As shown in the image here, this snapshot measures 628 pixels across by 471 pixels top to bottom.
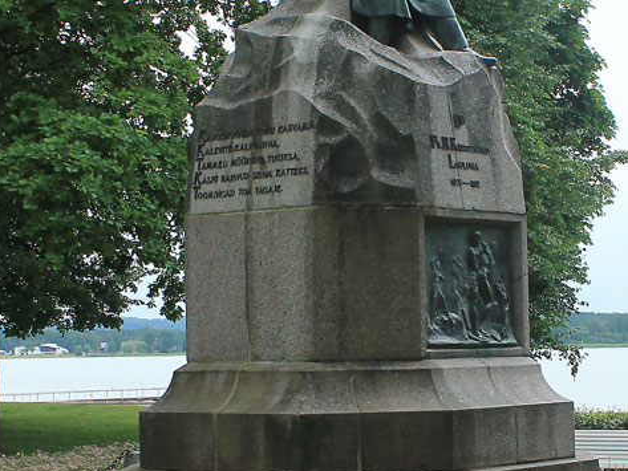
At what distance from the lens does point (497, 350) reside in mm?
10733

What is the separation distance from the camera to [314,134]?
985 cm

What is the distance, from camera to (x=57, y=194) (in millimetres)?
18647

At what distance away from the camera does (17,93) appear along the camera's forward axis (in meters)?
20.3

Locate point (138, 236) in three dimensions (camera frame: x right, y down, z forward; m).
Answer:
(-2.77, 0.03, 20.96)

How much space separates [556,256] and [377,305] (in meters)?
15.6

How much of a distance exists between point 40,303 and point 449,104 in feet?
63.0

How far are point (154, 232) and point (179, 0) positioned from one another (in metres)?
4.76

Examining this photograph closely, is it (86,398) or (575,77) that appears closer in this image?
(575,77)

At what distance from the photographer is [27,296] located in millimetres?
27836

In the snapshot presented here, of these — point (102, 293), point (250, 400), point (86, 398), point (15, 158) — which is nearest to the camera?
point (250, 400)

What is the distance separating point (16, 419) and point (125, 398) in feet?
52.6

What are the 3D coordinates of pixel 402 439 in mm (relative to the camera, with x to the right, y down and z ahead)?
(638, 1465, 9358)

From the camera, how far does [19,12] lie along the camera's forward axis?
20252 millimetres

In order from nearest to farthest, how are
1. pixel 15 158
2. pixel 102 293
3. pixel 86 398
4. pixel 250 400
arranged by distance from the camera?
pixel 250 400
pixel 15 158
pixel 102 293
pixel 86 398

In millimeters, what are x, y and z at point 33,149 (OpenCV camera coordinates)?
(-3952, -1214, 18810)

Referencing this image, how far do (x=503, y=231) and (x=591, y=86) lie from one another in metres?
20.7

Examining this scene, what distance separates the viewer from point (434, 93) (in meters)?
10.3

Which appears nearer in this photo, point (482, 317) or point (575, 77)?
point (482, 317)

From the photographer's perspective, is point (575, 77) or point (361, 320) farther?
point (575, 77)

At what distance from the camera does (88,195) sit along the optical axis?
18.9 m

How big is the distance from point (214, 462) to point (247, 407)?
1.57 ft

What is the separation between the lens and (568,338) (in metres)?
28.8
